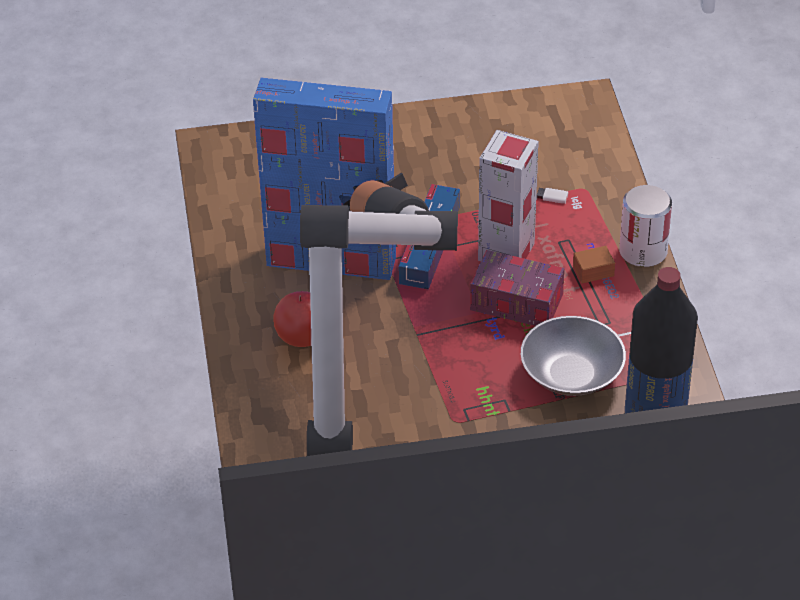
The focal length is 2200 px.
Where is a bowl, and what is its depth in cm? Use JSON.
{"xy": [573, 355], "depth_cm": 323.8}
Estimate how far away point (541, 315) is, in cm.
326.6
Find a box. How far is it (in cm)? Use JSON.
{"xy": [507, 195], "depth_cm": 326.3}
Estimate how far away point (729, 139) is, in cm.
470.0
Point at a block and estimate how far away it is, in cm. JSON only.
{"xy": [593, 264], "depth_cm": 333.2}
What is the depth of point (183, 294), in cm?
440.0
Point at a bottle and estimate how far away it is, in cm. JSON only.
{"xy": [661, 347], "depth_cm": 295.7}
